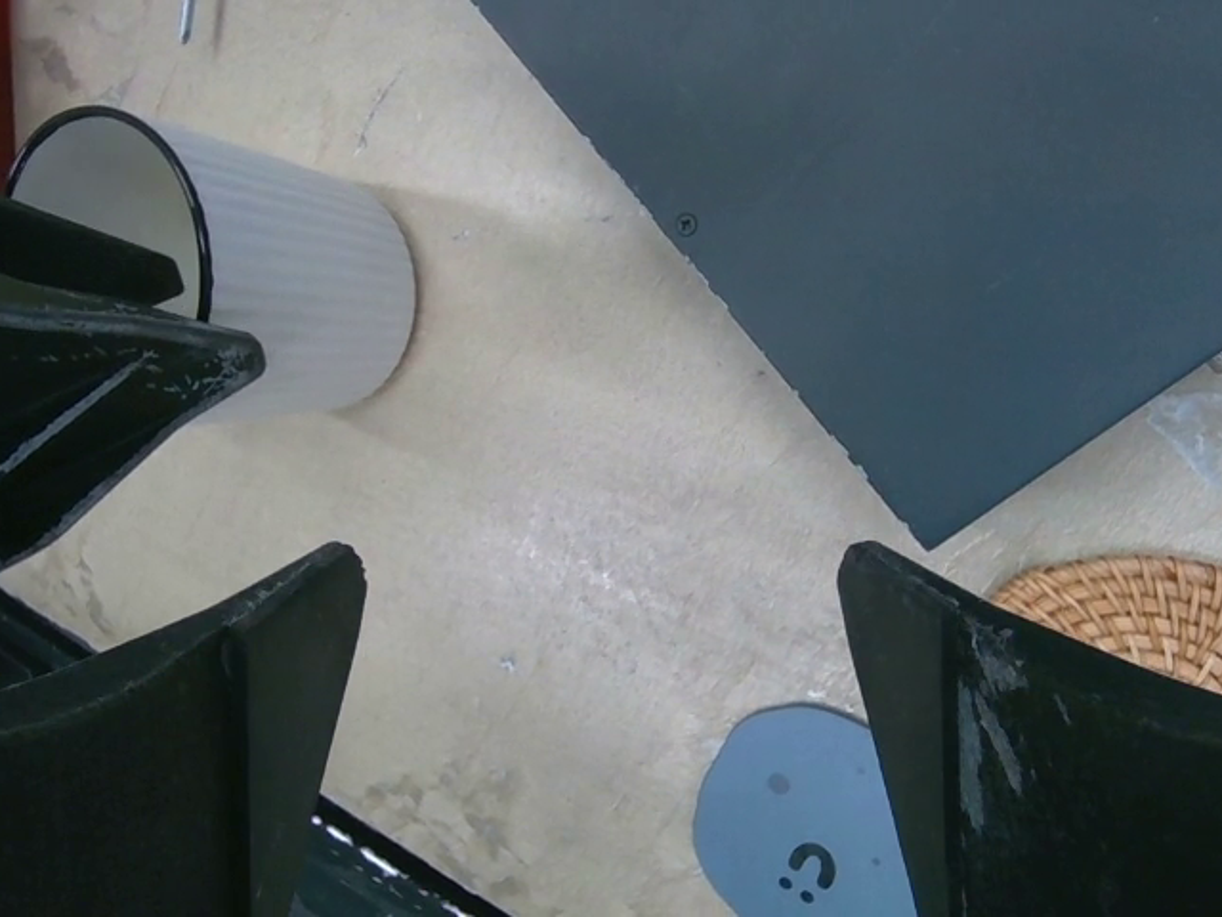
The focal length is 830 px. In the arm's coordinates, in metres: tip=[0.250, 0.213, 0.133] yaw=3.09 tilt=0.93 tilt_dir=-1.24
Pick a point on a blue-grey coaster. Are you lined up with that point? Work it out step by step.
Blue-grey coaster: pixel (799, 854)
Spot straight below the gripper: (774, 501)
Error right in the image ≈ 0.008 m
Error up in the image ≈ -0.114 m
Image right, in the arm's axes = (cos(yaw), sin(yaw)) = (cos(3.09), sin(3.09)) = (-0.999, 0.052)
Image up, in the arm's axes = (-sin(yaw), cos(yaw)) = (-0.052, -0.999)
Move = error right * image right + error up * image up = 0.008 * (-0.999, 0.052) + (-0.114) * (-0.052, -0.999) = (-0.002, 0.114) m
Target = tip + move = (0.250, 0.213) + (-0.002, 0.114) = (0.248, 0.327) m
Length of the move = sqrt((-0.002)^2 + 0.114^2) = 0.114 m
Lined up (within 0.02 m)? 0.114 >= 0.02, so no
